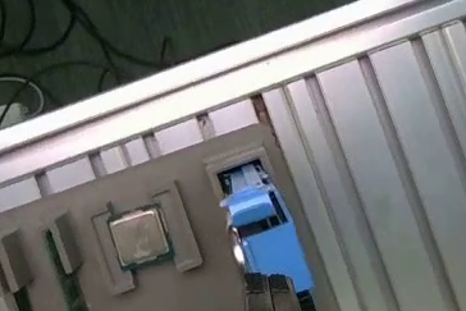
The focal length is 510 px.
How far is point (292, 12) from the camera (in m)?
1.206
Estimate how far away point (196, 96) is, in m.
0.355
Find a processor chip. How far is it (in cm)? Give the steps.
Location: (138, 233)
Opposite edges: (131, 211), (147, 263)
Size in the image = sqrt((147 - 131)^2 + (263 - 211)^2) = 54 px
Actual size: about 3.5 cm
Depth = focal length * actual size / size in the image = 510 * 3.5 / 54 = 33.1 cm
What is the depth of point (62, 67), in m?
1.201
